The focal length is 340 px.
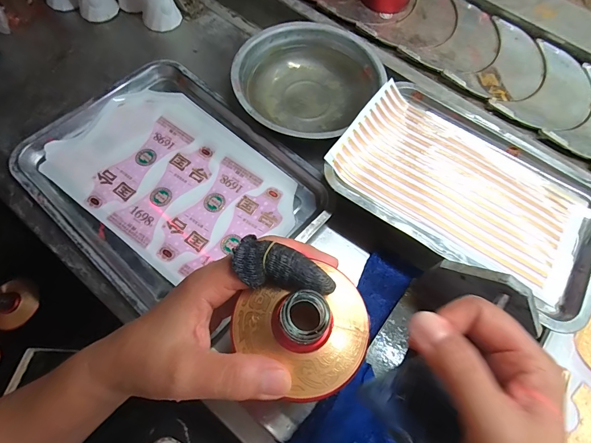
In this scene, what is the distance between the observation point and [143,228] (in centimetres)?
40.0

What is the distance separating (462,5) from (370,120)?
1.107 feet

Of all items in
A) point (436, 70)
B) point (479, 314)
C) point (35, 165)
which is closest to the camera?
point (479, 314)

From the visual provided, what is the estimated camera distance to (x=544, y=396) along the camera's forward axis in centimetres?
15.9

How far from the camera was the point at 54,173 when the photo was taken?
1.395ft

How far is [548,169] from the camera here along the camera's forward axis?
409 mm

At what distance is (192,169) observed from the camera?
43.6 cm

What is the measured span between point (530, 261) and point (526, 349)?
235mm

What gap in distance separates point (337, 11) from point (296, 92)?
0.549 ft

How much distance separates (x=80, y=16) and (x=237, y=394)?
657 millimetres

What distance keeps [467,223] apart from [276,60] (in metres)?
0.342

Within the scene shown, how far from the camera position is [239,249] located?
0.194m

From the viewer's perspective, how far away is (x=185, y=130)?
46.0 centimetres

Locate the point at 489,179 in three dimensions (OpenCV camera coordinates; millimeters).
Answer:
(233, -50, 404)

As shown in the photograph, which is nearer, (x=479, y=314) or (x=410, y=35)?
(x=479, y=314)

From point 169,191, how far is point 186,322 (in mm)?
266

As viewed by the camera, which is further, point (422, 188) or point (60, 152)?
point (60, 152)

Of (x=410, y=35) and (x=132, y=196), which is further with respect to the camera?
(x=410, y=35)

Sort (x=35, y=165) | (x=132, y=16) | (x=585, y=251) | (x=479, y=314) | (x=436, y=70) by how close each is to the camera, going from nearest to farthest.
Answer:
(x=479, y=314)
(x=585, y=251)
(x=35, y=165)
(x=436, y=70)
(x=132, y=16)

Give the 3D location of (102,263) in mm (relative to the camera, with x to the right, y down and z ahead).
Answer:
(-210, 46, 366)

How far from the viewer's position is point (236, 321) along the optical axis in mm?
196

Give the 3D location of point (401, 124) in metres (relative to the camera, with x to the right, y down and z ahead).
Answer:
(0.132, -0.120, 0.417)

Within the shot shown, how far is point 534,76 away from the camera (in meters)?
0.496
